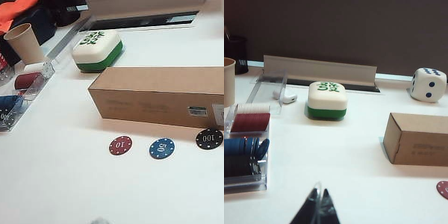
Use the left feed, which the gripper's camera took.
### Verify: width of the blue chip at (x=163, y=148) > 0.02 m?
Yes

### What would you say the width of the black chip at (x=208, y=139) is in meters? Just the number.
0.04

